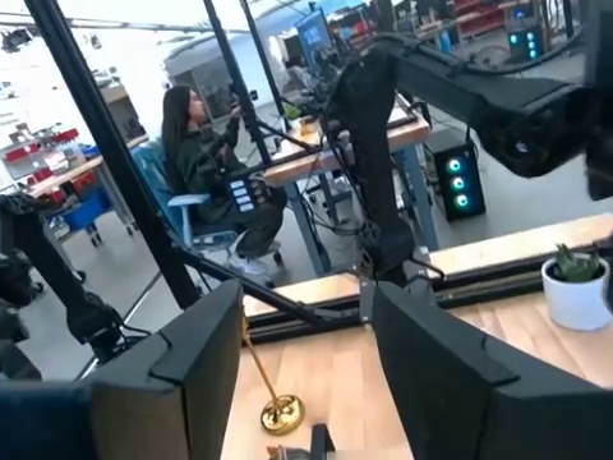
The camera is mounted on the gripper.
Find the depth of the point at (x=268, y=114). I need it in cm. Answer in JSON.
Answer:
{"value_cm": 260.0}
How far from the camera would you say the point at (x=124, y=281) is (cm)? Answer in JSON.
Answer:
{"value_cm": 359.1}
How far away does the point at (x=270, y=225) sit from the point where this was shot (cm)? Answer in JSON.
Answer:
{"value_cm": 222.3}
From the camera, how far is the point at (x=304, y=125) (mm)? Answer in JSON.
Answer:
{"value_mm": 2454}
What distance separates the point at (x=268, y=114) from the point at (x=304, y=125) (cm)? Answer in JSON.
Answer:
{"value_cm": 29.2}
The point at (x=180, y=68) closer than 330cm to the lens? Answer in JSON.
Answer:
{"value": false}
